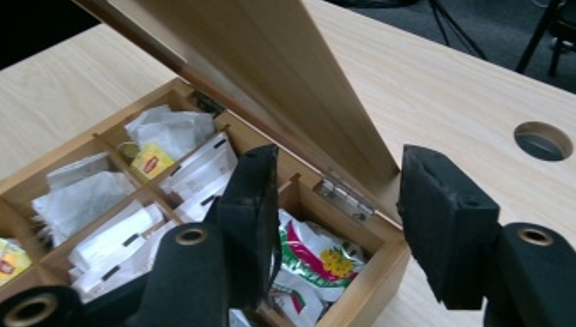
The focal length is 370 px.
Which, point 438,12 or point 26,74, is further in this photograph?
point 438,12

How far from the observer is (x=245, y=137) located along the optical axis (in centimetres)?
26.1

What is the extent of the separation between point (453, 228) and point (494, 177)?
280 mm

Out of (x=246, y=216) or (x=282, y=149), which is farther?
(x=282, y=149)

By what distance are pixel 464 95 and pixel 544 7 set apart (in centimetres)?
163.1

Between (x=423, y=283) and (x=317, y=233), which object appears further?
(x=423, y=283)

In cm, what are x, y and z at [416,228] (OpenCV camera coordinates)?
(3.0, 1.5, 8.5)

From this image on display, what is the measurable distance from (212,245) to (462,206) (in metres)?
0.05

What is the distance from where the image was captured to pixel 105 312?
0.204 feet

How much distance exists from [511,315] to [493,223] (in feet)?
0.05

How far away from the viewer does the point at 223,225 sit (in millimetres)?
73

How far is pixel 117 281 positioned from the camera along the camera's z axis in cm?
21.1

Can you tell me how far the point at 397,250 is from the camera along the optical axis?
0.650ft

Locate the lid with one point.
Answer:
(228, 21)

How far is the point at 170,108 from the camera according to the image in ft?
0.98

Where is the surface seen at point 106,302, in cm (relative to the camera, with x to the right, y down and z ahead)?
(-2.9, 2.3, 6.3)

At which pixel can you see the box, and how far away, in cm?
(373, 286), 18.8 cm

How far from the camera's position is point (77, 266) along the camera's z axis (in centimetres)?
22.6

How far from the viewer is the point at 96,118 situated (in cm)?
40.1
